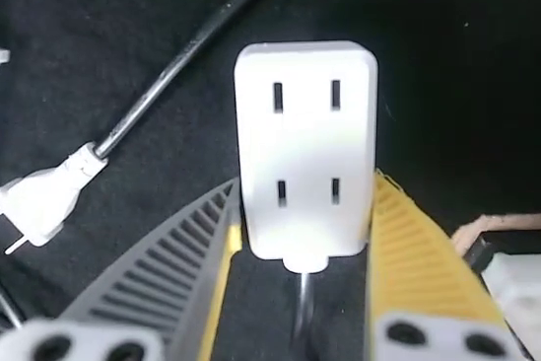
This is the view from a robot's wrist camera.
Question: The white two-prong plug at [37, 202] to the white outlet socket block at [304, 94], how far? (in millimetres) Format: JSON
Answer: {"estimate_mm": 108}

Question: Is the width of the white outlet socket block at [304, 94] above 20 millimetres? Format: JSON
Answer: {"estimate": true}

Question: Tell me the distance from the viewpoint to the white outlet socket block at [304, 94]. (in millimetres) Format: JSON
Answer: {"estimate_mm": 101}

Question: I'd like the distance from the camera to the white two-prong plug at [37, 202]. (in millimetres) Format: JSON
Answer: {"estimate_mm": 154}

